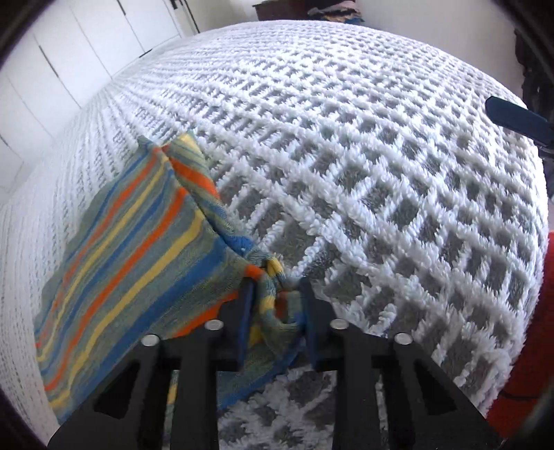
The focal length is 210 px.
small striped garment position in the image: <138, 242>
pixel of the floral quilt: Not in this picture
